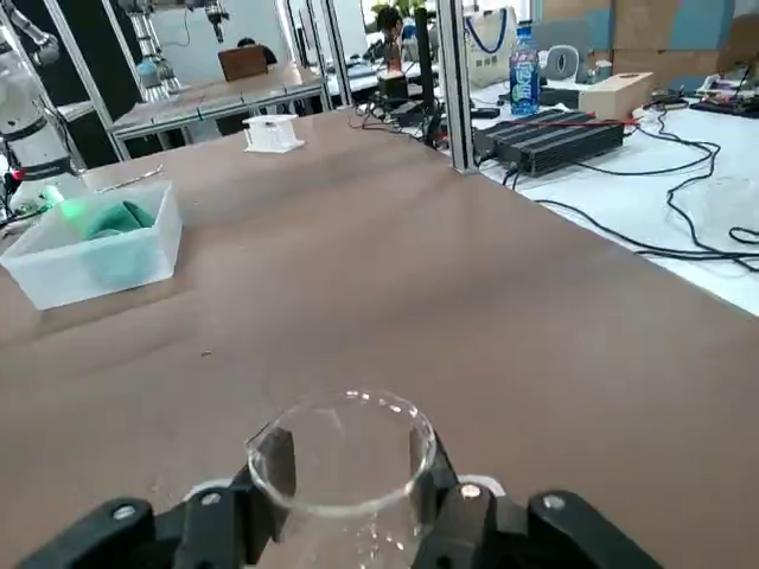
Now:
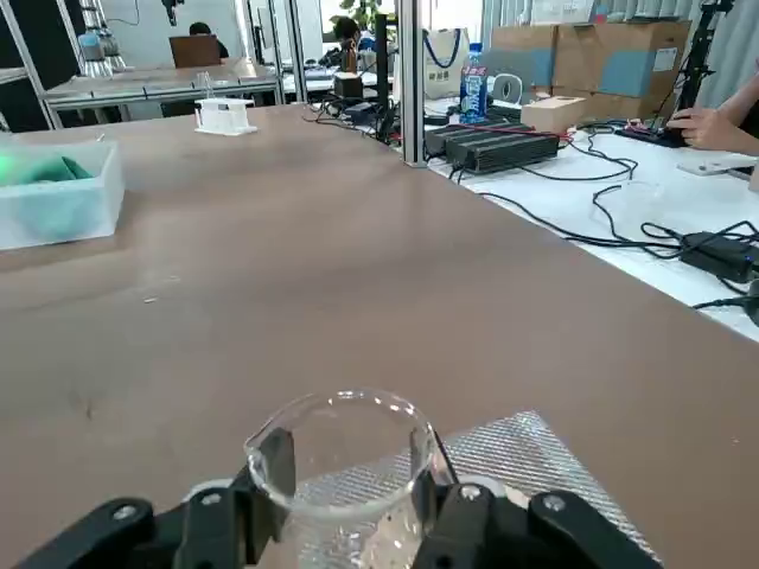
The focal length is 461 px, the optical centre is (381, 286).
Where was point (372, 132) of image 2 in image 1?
[420, 135]
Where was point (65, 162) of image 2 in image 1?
[127, 207]
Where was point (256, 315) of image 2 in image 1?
[310, 367]
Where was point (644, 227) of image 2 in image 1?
[733, 232]
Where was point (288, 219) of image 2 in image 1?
[338, 248]
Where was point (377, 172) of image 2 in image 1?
[427, 183]
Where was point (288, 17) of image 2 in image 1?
[326, 17]
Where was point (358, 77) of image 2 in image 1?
[402, 75]
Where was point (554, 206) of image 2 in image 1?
[622, 211]
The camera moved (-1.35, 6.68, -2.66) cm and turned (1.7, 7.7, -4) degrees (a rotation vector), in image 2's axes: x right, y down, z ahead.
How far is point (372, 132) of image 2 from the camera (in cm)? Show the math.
Match in image 1: (420, 135)
Lens distortion: small
With the camera's turn undone = (420, 135) rotated by (-1.7, -7.7, 4) degrees = (368, 151)
Disparity in y = 151 - 132 = 19 px
Pixels from centre = 151 - 286 = -135 px
Depth = (focal length * move down - pixels from centre * move ahead) / disparity = (461 * 6.68 - (-135) * (-2.66)) / 19 = (3079.48 - 359.1) / 19 = 2720.38 / 19 = 143.2 cm
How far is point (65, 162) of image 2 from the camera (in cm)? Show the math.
Match in image 1: (127, 207)
Lens distortion: small
With the camera's turn undone = (127, 207) rotated by (-1.7, -7.7, 4) degrees = (47, 193)
Disparity in y = 193 - 162 = 31 px
Pixels from centre = 193 - 286 = -93 px
Depth = (focal length * move down - pixels from centre * move ahead) / disparity = (461 * 6.68 - (-93) * (-2.66)) / 31 = (3079.48 - 247.38) / 31 = 2832.1 / 31 = 91.4 cm
